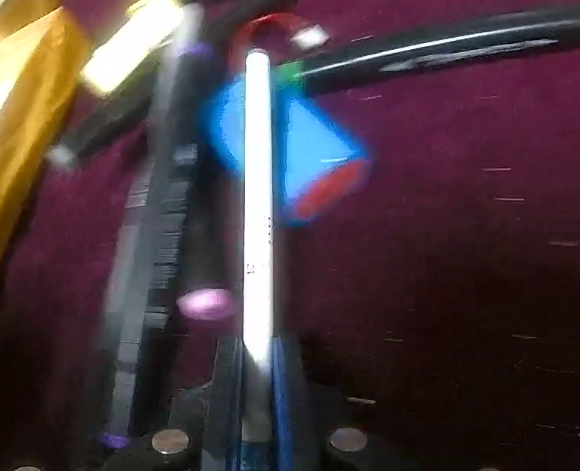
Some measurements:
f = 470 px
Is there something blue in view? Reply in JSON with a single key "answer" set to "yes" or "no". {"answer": "yes"}
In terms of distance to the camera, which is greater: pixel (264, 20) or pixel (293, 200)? Pixel (264, 20).
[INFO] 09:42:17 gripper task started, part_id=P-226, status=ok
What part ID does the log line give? P-226
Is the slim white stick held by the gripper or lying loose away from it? It is held between the gripper's jaws.
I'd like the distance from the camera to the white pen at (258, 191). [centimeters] About 14.0 cm.
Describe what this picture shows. A blurry close view shows a gripper holding a slim white pen-like stick above a dark purple-red surface, with several dark pens or markers, a blue and red item and something yellow around it.
